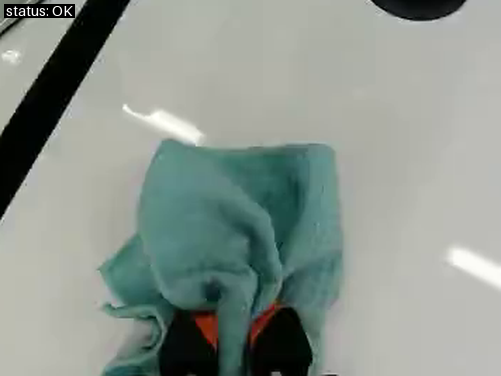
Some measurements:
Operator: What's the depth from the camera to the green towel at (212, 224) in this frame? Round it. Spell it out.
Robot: fifteen centimetres
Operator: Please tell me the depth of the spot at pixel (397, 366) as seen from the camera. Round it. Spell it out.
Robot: nineteen centimetres
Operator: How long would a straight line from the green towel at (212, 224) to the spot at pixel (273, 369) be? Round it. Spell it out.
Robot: seven centimetres
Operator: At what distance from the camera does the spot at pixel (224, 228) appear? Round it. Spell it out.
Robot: fifteen centimetres
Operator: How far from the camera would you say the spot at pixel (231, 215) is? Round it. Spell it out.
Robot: sixteen centimetres
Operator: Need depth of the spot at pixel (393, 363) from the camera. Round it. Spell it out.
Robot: nineteen centimetres
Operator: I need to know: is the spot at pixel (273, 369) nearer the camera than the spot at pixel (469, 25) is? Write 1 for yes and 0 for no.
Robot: 1
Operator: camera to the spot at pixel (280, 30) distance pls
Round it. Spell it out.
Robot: twenty-seven centimetres
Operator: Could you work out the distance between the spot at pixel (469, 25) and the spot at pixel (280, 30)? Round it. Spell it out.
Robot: fourteen centimetres
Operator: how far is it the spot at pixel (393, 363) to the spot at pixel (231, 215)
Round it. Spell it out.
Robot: fourteen centimetres
